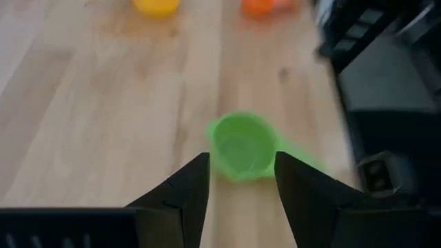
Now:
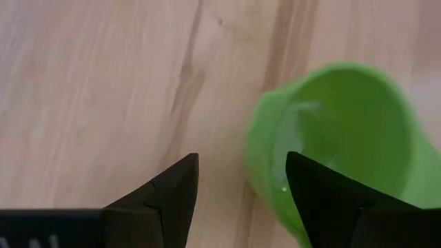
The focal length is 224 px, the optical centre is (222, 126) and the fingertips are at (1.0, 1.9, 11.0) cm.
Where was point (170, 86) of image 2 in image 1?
[170, 139]
